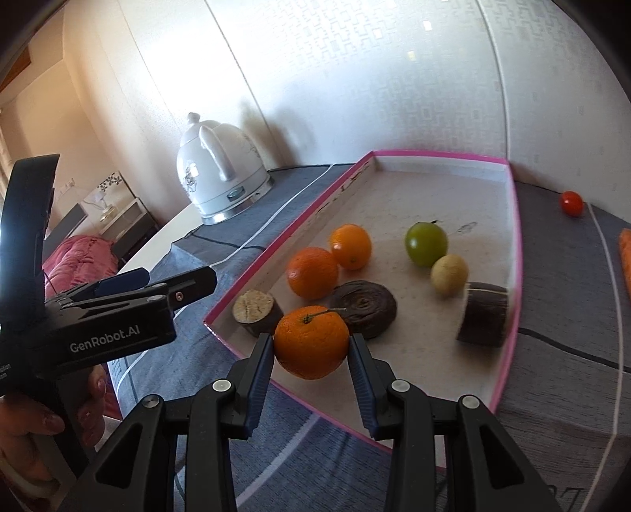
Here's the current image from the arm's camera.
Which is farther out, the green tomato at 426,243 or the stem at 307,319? The green tomato
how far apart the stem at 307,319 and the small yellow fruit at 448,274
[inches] Approx. 3.6 inches
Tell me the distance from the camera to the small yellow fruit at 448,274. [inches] Approx. 5.3 inches
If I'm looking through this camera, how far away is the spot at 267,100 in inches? Approx. 13.3 inches
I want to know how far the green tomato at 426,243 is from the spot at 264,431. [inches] Approx. 6.4 inches
